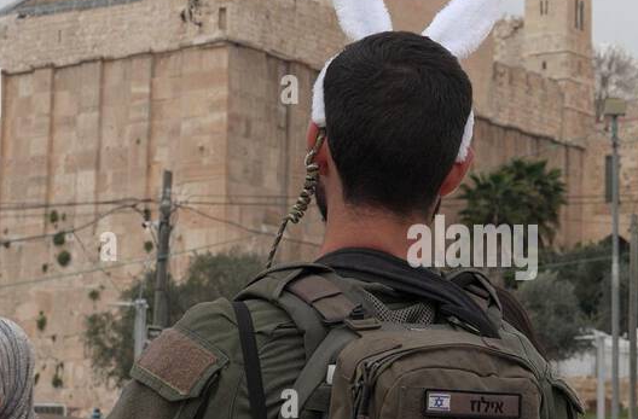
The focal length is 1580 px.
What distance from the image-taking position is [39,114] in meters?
58.6

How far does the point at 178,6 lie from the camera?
5436 cm

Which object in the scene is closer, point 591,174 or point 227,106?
point 227,106

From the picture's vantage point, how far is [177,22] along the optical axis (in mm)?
55135

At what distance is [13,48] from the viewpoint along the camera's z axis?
59.7m

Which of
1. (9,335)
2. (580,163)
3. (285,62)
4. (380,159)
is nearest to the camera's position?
(380,159)

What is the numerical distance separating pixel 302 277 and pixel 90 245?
54.6 metres

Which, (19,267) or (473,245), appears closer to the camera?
(473,245)

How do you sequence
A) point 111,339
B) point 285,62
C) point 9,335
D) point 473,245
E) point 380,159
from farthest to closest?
1. point 285,62
2. point 111,339
3. point 473,245
4. point 9,335
5. point 380,159

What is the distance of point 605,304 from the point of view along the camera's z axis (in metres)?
51.0

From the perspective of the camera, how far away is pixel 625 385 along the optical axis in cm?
4550

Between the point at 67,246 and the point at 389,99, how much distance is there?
180ft

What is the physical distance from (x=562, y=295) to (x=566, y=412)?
46190mm

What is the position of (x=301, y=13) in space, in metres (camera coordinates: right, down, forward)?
(-0.58, -6.87, 56.49)

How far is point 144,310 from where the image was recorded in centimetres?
3156

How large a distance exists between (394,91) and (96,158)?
55510mm

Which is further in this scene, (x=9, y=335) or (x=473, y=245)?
(x=473, y=245)

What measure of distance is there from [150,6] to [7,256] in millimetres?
10205

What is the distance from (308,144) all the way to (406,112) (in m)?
0.27

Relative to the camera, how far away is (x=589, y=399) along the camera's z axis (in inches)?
1844

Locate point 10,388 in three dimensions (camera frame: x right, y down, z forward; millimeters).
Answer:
(-714, 417, 3744)

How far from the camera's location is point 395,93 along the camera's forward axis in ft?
7.17

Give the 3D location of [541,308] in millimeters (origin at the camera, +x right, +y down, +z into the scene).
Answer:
(6631, 2940, 46768)
